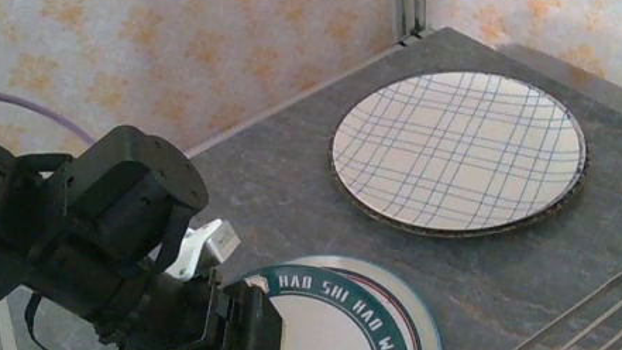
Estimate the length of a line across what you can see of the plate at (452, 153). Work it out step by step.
Actual size ≈ 25.9 cm
Edges: (330, 153), (586, 153)
Size in the image = 586 − 330 = 256 px
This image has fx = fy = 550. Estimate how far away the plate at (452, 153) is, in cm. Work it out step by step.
Distance from the camera = focal length × actual size ÷ size in the image = 550 × 25.9 ÷ 256 = 55.6 cm
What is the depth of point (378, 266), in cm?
51.9
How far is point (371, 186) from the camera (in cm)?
58.6
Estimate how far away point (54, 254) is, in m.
0.314
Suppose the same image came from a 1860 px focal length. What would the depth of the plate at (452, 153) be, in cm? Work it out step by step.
Distance from the camera = focal length × actual size ÷ size in the image = 1860 × 25.9 ÷ 256 = 188.2 cm
